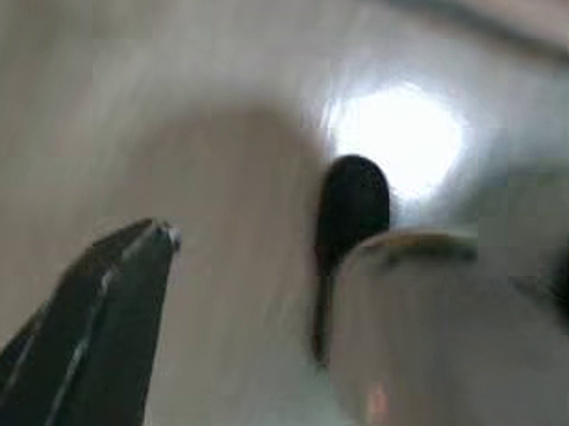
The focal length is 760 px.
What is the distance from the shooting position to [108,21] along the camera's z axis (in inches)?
23.91

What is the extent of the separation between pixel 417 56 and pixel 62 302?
0.559 m

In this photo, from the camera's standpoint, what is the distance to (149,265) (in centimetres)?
10.1

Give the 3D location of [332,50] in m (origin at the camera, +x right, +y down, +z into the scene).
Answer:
(0.040, -0.134, 0.614)

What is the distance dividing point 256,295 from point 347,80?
19.5 cm

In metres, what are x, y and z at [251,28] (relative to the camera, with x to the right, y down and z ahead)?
(-0.027, -0.151, 0.610)

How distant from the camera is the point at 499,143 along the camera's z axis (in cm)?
62.6

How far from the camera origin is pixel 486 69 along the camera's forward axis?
0.615 m

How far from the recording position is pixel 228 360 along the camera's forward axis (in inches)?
25.90

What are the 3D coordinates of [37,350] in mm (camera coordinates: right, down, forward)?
(-25, 14, 82)

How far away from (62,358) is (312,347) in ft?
1.925

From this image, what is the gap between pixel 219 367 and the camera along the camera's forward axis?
659 millimetres

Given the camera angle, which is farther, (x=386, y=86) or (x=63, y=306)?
(x=386, y=86)

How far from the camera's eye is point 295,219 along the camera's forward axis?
639 millimetres

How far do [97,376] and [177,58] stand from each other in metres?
0.555

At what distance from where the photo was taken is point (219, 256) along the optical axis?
64.5cm

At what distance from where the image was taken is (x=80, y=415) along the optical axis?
7.9 centimetres

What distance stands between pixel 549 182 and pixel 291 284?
9.31 inches

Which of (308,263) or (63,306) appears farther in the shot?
(308,263)

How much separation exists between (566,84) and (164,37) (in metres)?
0.339
